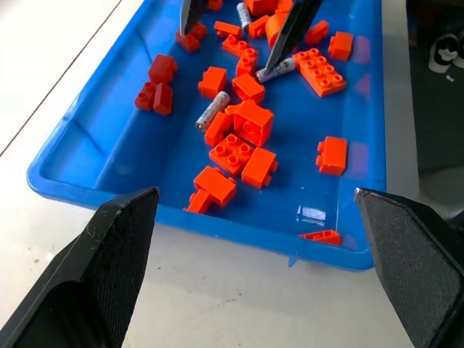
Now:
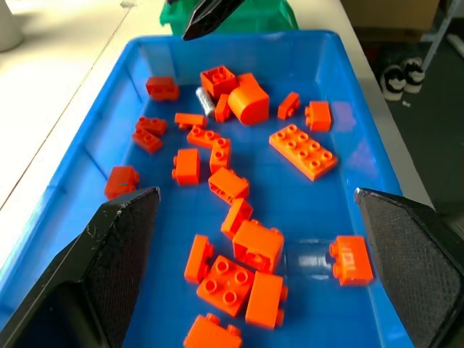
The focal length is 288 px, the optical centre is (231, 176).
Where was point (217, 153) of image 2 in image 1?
[245, 59]
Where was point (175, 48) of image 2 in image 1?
out of view
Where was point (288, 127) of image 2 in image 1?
[311, 50]
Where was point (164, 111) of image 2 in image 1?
[206, 18]
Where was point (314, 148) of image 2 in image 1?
[328, 70]
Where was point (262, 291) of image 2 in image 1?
[258, 159]
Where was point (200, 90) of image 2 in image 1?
[241, 5]
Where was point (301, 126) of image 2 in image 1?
[323, 52]
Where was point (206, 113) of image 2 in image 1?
[243, 26]
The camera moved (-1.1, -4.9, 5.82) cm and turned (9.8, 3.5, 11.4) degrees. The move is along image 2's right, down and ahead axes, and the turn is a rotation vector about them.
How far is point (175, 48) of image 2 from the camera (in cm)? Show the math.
Same point in image 1: out of view, so can't triangulate
Depth ≈ 32.4 cm
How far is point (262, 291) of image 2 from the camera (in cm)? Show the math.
Same point in image 1: (258, 159)
Lens distortion: small
Without the rotation = (258, 159) rotated by (-9.8, -3.5, -11.4) degrees = (241, 205)
Disparity in y = 205 − 291 = -86 px
Pixels from centre = 205 − 176 = 29 px
Depth = (focal length × move down − pixels from centre × move ahead) / disparity = (288 × (-4.9) − 29 × 5.82) / (-86) = (-1411.2 − 168.78) / (-86) = -1579.98 / (-86) = 18.4 cm
